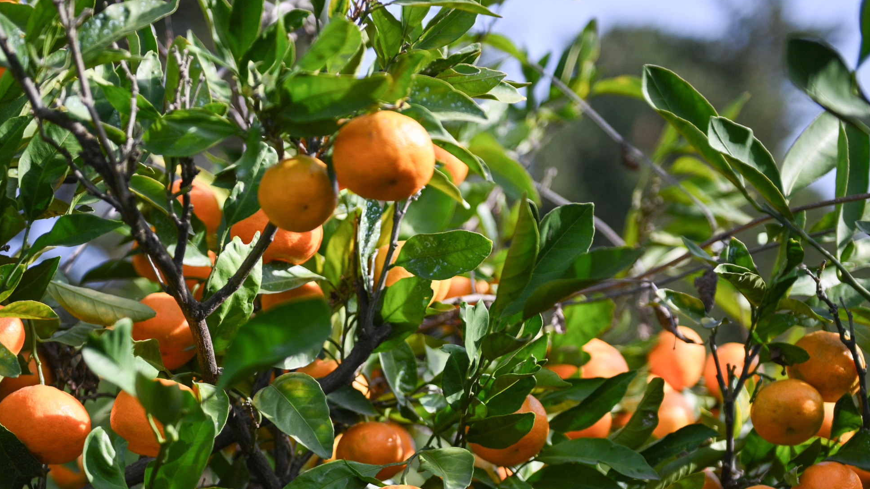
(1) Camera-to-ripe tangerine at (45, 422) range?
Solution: The depth is 668 mm.
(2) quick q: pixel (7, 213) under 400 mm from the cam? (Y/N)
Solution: N
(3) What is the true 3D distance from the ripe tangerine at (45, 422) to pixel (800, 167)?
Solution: Around 559 mm.
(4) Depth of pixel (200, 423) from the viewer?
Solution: 584 mm, roughly.
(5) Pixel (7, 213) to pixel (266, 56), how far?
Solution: Estimated: 201 mm.
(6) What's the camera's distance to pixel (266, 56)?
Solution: The depth is 588 mm.
